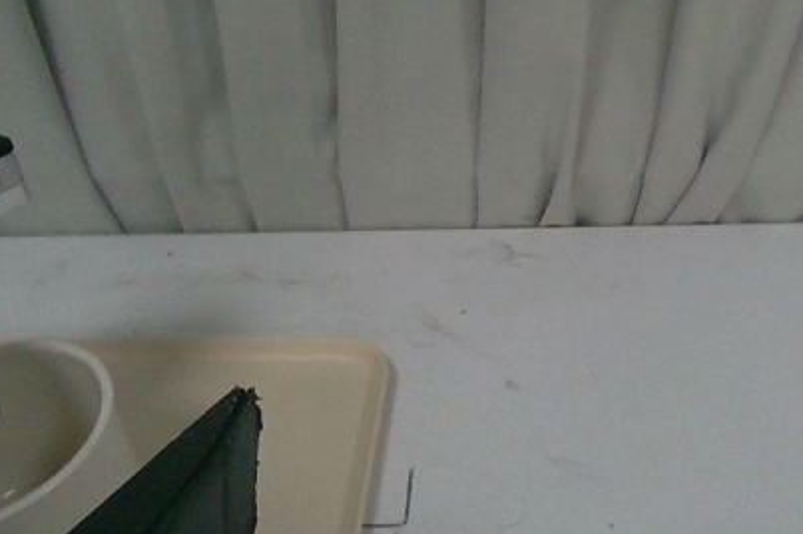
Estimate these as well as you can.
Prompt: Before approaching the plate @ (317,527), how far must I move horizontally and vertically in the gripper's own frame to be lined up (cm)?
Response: Shift 9.4 cm to the left and 26.4 cm down.

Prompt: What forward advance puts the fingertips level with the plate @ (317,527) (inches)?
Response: Close to 7.4 in.

